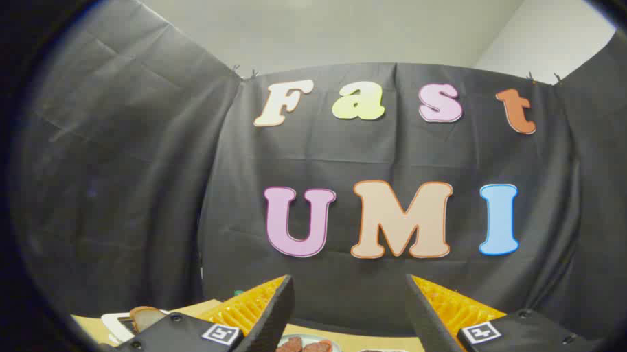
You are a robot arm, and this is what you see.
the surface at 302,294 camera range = 0.74 m
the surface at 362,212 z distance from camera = 0.74 m
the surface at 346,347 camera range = 0.49 m
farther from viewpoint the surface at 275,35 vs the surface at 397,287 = The surface at 275,35
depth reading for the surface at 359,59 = 1.87 m
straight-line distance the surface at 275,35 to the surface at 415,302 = 2.25 m
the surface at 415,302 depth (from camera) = 0.10 m
